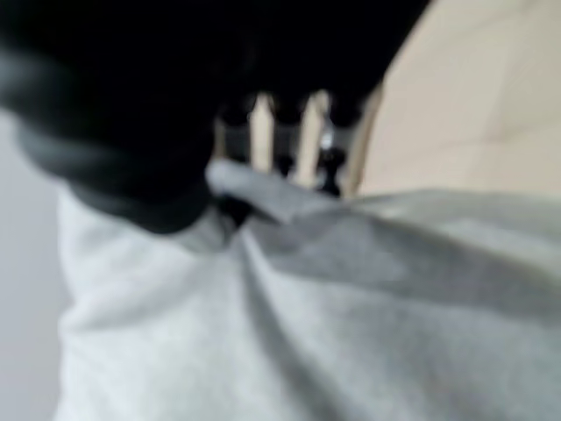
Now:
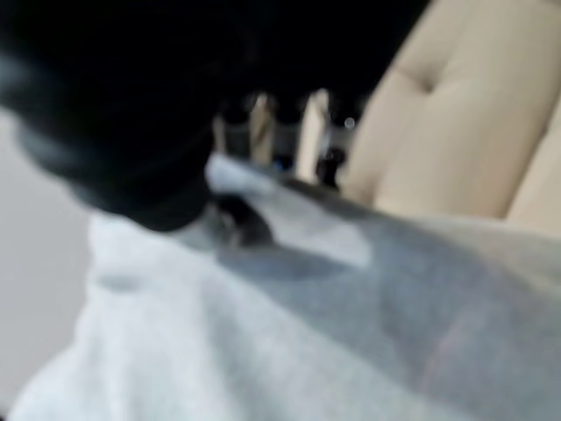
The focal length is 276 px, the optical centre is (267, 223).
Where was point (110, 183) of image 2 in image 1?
on the gripper
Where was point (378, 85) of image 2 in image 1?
on the gripper
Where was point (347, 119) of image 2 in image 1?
on the gripper
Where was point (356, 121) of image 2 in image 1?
on the gripper
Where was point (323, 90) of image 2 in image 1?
on the gripper
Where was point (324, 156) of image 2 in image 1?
on the gripper
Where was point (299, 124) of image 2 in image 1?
on the gripper
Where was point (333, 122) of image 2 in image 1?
on the gripper
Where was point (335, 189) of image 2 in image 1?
on the gripper
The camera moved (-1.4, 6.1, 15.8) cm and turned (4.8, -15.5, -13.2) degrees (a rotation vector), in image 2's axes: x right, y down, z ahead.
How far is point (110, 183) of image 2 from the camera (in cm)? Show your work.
Same point in image 1: it moves with the camera, so can't triangulate
Estimated depth: about 5.5 cm
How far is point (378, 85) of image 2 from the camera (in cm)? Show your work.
Same point in image 1: it moves with the camera, so can't triangulate
Estimated depth: about 7.2 cm
